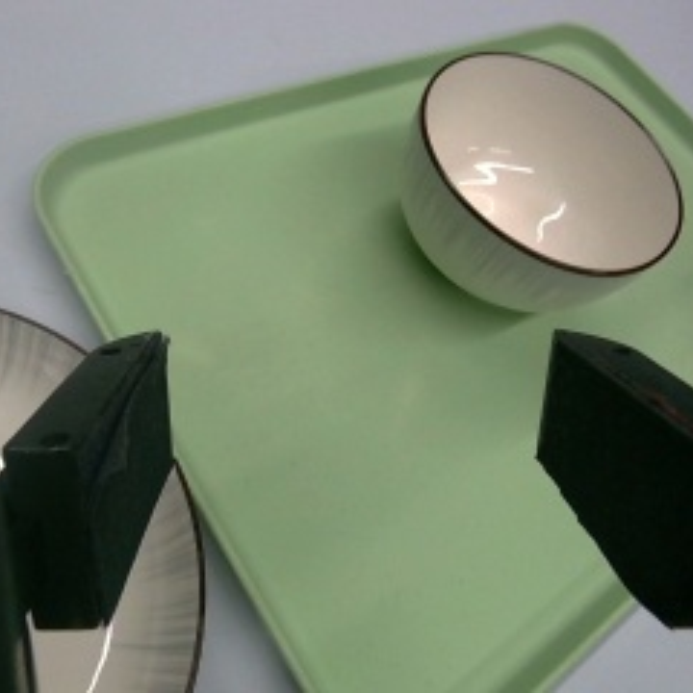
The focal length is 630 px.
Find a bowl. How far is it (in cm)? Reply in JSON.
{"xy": [541, 203], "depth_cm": 29.2}
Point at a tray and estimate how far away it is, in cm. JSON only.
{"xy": [359, 379], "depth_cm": 25.0}
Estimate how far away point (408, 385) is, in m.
0.255
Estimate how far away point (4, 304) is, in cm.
22.7
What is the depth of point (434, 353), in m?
0.266
